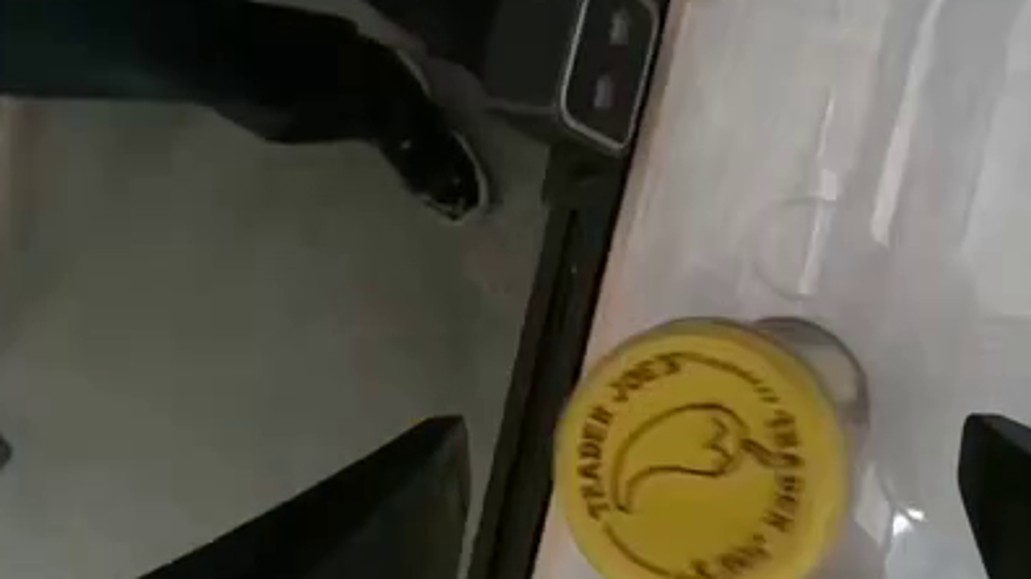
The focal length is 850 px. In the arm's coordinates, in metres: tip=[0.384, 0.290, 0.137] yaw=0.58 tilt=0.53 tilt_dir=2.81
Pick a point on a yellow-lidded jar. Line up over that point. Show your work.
Yellow-lidded jar: pixel (702, 468)
Spot straight below the gripper: (761, 434)
Error right in the picture ≈ -0.010 m
Error up in the picture ≈ -0.006 m
Picture right, in the arm's axes = (cos(yaw), sin(yaw)) = (cos(0.58), sin(0.58)) = (0.836, 0.548)
Picture up, in the arm's axes = (-sin(yaw), cos(yaw)) = (-0.548, 0.836)
Move = error right × picture right + error up × picture up = -0.010 × (0.836, 0.548) + (-0.006) × (-0.548, 0.836) = (-0.005, -0.010) m
New position = tip + move = (0.384, 0.290) + (-0.005, -0.010) = (0.379, 0.280) m
Length of the move = √((-0.005)² + (-0.010)²) = 0.011 m
Lined up to begin with (within 0.02 m)? 0.011 < 0.02, so yes
